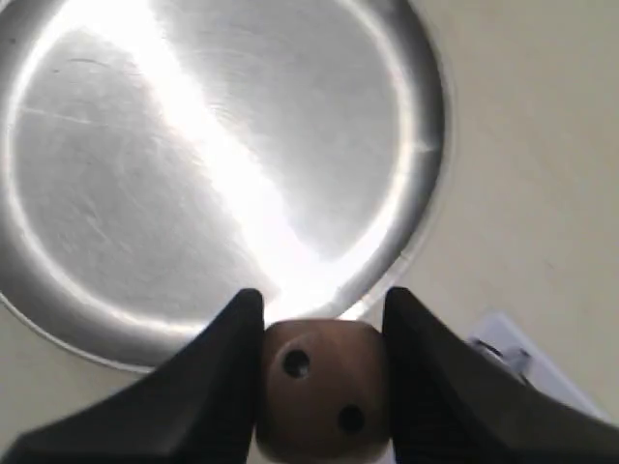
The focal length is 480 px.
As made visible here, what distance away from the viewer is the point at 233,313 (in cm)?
10.1

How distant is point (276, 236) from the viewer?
0.848ft

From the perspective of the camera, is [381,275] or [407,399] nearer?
[407,399]

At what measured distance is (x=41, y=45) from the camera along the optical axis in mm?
265

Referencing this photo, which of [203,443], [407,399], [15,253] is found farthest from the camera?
[15,253]

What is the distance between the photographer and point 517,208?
0.277 metres

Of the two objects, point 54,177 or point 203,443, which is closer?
point 203,443

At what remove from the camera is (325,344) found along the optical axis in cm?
10.1

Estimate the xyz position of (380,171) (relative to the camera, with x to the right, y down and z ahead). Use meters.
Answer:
(0.040, -0.022, 0.266)

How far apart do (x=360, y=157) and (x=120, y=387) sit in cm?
17.5

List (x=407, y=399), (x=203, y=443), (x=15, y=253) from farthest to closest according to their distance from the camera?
(x=15, y=253), (x=407, y=399), (x=203, y=443)

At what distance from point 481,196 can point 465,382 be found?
0.218 metres

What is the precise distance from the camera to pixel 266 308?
251 mm

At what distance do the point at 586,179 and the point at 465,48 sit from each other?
0.105 meters

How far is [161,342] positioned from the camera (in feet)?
0.792

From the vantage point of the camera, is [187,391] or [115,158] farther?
[115,158]

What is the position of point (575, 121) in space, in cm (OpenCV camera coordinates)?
(15.8, -5.3, 28.5)

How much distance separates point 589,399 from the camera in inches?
10.66

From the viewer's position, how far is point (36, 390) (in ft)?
0.803

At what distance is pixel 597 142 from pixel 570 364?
13.0 centimetres

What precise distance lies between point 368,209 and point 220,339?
0.597 feet

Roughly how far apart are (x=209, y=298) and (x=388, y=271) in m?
0.098

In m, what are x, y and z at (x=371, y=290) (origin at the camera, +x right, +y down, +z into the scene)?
(0.035, 0.044, 0.263)
